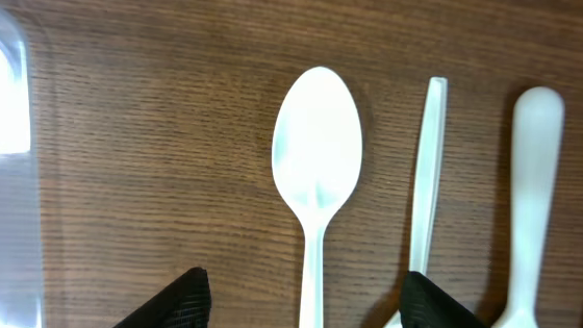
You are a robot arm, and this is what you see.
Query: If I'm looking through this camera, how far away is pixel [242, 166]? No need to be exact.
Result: I'd say 6 in.
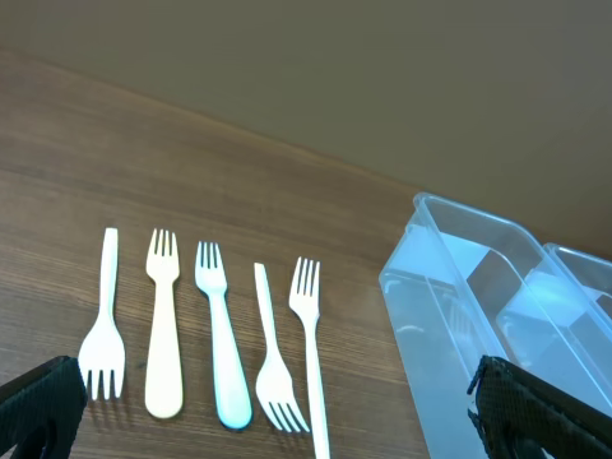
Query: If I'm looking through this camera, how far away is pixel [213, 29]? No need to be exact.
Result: I'd say 20 in.
